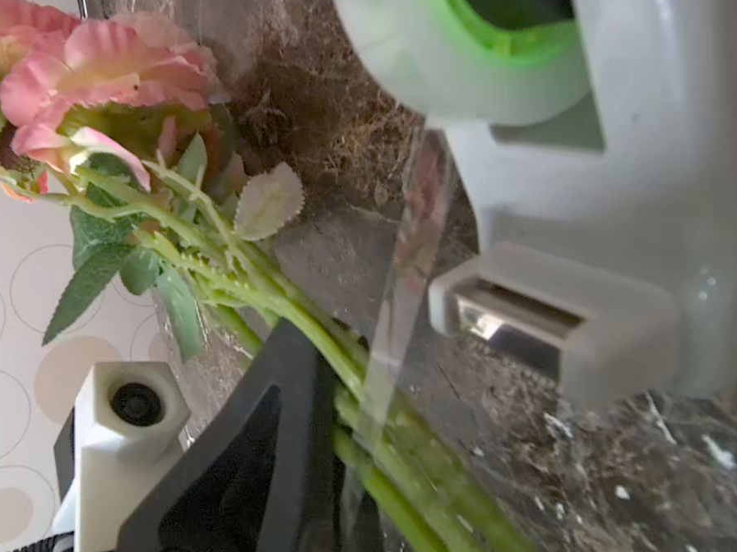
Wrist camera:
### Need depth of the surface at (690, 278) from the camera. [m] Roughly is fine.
About 0.08 meters.

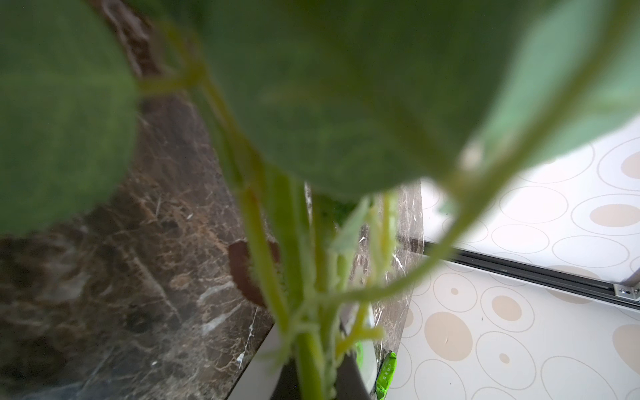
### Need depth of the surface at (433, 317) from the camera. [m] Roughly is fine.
About 0.59 meters.

